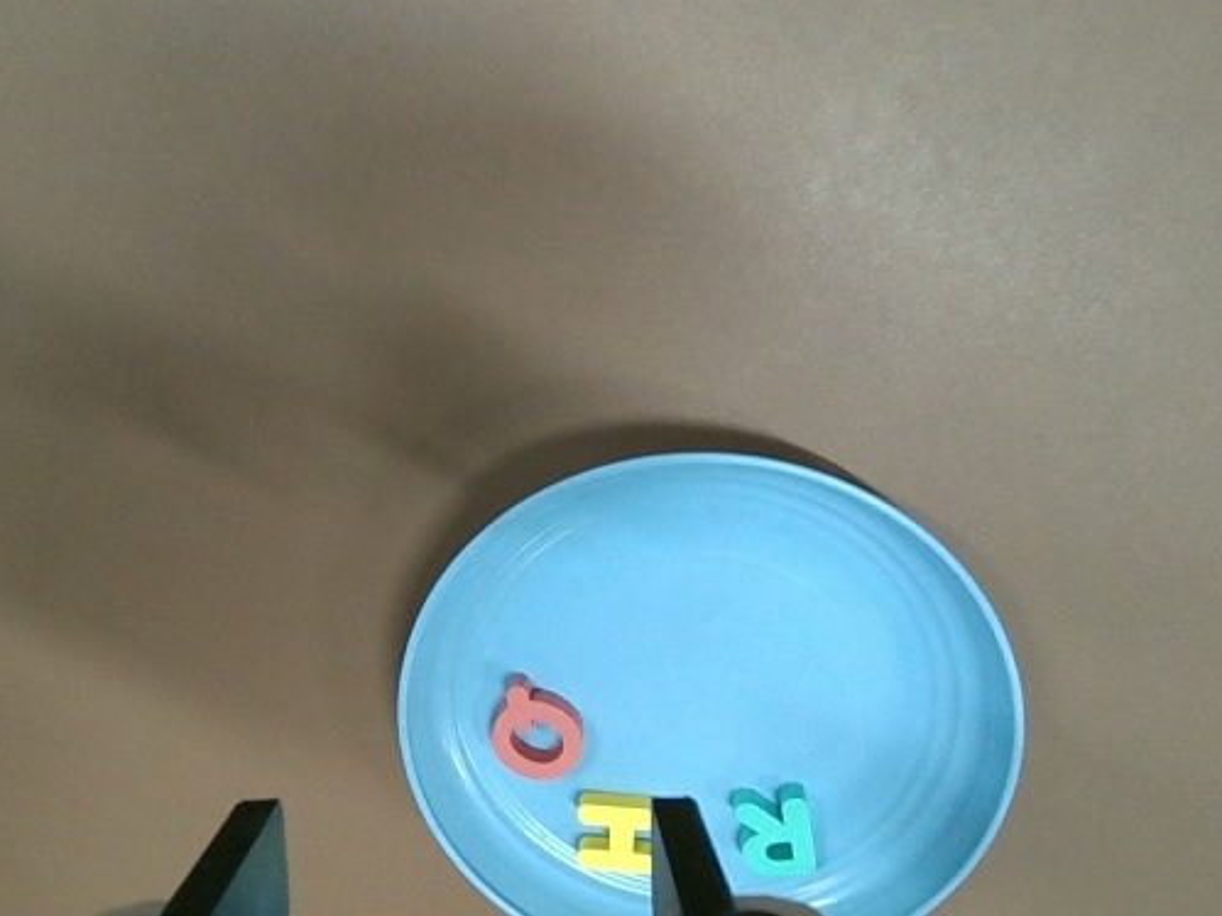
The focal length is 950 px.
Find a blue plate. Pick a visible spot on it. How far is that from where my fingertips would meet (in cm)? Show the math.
Where the fingertips would meet: pixel (466, 834), depth: about 16.4 cm
Blue plate: pixel (745, 620), depth: about 30.7 cm
Forward = object depth - fingertip depth = 30.7 - 16.4 = 14.3 cm
Right of the fingertips: about 8.1 cm
Down from the fingertips: about -1.7 cm
Distance = sqrt(forward^2 + right^2 + down^2) = sqrt(14.3^2 + 8.1^2 + (-1.7)^2) = 16.5 cm
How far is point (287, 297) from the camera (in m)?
0.297
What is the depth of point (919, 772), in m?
0.313
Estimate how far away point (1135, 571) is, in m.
0.291
